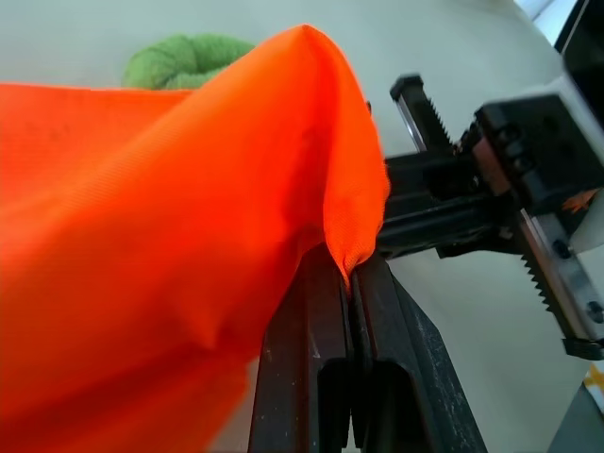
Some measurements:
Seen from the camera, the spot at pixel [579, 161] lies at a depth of 11 cm.
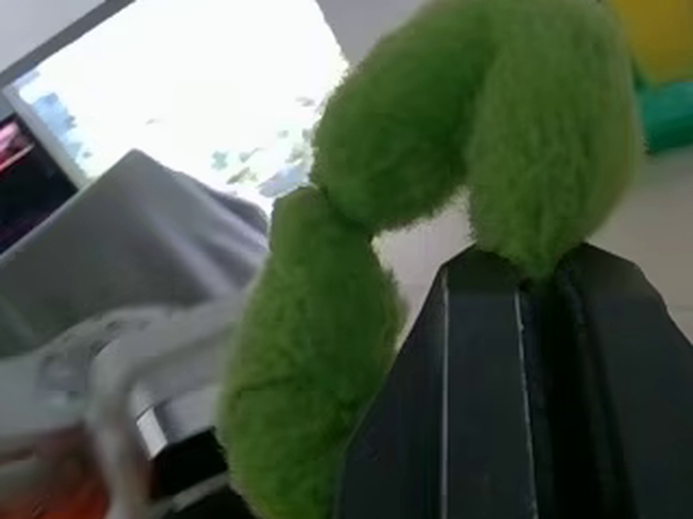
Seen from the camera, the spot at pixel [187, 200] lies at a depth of 115 cm.
